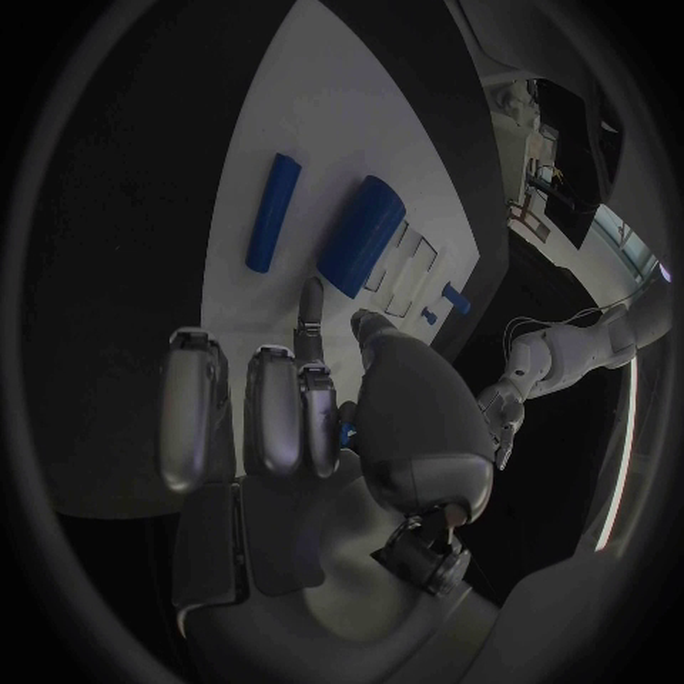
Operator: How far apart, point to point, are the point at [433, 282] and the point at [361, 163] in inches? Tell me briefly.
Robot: Around 6.5 inches.
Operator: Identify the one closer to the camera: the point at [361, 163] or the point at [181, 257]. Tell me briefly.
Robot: The point at [181, 257], I think.
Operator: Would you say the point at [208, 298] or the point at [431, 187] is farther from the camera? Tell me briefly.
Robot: The point at [431, 187] is further.
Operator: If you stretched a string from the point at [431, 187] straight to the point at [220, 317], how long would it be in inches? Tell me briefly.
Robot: Just about 7.8 inches.
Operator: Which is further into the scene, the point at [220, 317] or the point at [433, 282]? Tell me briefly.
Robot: It would be the point at [433, 282].
